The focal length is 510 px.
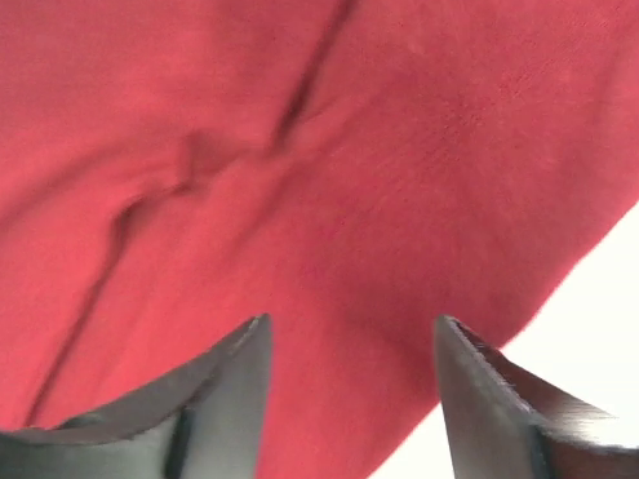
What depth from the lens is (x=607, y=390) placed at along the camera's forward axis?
0.163m

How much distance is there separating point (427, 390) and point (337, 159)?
0.278ft

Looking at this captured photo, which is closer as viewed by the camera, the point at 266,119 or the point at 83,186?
the point at 266,119

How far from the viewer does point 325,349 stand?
183 millimetres

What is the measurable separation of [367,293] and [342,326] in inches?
0.62

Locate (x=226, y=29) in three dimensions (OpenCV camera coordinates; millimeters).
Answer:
(-29, -66, 165)

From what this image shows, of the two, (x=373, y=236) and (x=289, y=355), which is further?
(x=289, y=355)

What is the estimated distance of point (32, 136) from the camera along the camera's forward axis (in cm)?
19.6

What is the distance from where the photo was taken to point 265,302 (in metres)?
0.187

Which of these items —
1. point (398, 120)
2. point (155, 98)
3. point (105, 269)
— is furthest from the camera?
point (105, 269)

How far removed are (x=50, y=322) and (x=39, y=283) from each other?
0.017 metres

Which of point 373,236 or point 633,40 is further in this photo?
point 373,236

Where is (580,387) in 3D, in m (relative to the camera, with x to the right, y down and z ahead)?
(0.089, 0.051, 0.164)

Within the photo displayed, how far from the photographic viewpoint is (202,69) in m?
0.173

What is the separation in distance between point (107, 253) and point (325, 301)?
0.089 meters

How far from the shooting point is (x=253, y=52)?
0.538ft

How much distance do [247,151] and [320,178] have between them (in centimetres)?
2.7

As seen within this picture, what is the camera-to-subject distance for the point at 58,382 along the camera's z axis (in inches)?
9.11

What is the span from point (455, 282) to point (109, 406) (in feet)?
0.365

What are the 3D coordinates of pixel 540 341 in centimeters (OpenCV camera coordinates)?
(7.4, 3.4, 16.4)

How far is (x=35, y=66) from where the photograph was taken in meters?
0.191

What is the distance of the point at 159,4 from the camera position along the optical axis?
6.76 inches

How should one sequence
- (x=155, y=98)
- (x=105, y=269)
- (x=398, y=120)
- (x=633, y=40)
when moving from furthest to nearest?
1. (x=105, y=269)
2. (x=155, y=98)
3. (x=398, y=120)
4. (x=633, y=40)
